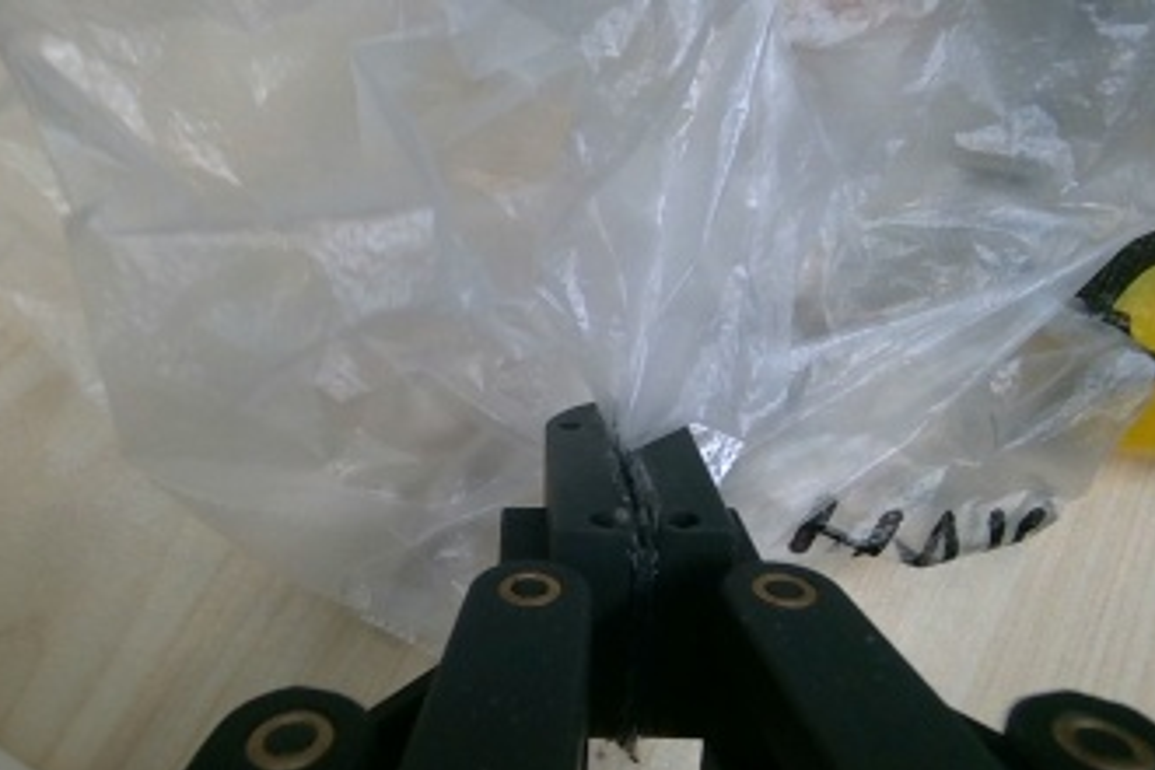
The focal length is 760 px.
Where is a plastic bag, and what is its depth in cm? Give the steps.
Position in the image: (379, 225)
Endpoints: (40, 322), (1097, 322)
Span in the image = 1097 - 40 = 1057 px
True span ~ 14.3 cm
Distance = focal length * true span / span in the image = 760 * 14.3 / 1057 = 10.3 cm
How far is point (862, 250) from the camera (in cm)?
11.5
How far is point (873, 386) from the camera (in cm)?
10.5
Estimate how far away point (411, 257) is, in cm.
10.7
